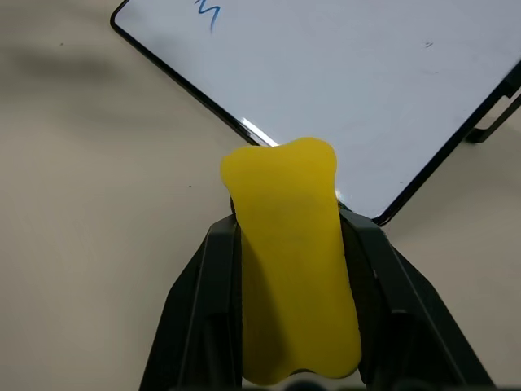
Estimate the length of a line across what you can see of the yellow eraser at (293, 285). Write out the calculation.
True size ≈ 6.0 cm
Endpoints: (278, 147), (303, 369)
Size in pixels = √((303 - 278)² + (369 - 147)²) = 223 px
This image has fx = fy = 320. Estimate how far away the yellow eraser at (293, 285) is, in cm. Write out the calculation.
Distance = focal length × true size / size in pixels = 320 × 6.0 / 223 = 8.6 cm
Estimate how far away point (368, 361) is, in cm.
7.0
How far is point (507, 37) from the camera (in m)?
0.172
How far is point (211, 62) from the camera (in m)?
0.226
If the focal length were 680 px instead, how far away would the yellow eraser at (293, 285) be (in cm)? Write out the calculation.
Distance = focal length × true size / size in pixels = 680 × 6.0 / 223 = 18.3 cm
